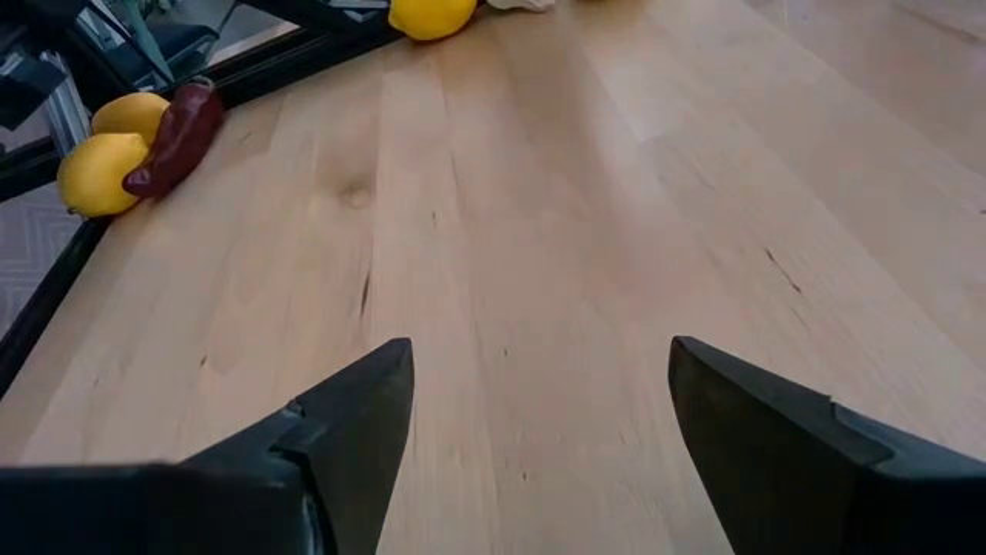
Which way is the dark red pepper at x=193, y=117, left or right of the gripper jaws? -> Left
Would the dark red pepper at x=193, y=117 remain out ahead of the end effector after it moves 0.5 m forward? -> No
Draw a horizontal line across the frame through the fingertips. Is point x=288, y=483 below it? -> Yes
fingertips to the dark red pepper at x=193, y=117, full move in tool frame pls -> Left: 0.245 m / up: 0.035 m / forward: 0.312 m
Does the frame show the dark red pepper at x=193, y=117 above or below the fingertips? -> Above
